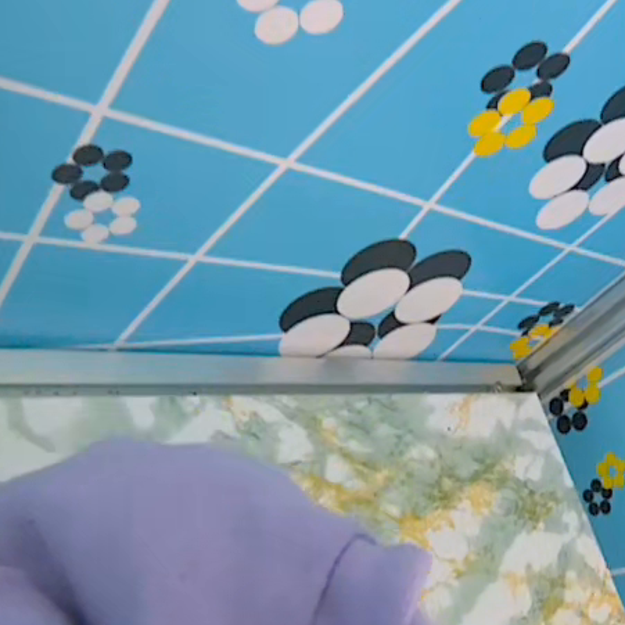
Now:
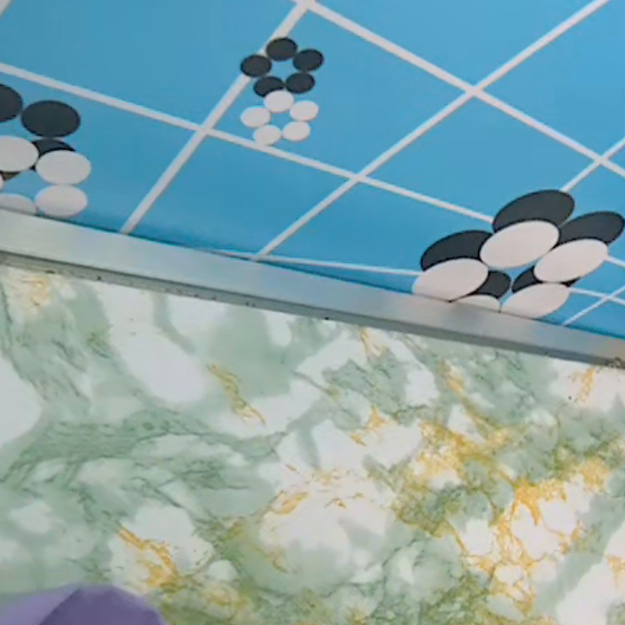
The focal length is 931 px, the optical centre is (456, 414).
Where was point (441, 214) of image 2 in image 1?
[288, 278]
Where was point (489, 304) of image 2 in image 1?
[360, 352]
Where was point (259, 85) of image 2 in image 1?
[75, 190]
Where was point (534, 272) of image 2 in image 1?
[395, 316]
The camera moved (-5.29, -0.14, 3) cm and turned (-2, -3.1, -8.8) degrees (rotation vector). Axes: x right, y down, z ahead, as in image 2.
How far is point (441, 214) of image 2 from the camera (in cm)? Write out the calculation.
Same point in image 1: (288, 278)
Lens distortion: small, but non-square pixels can throw off triangulation
Estimated depth ≈ 57.8 cm
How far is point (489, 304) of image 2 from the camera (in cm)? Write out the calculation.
Same point in image 1: (360, 352)
Lens distortion: small, but non-square pixels can throw off triangulation
Estimated depth ≈ 70.3 cm
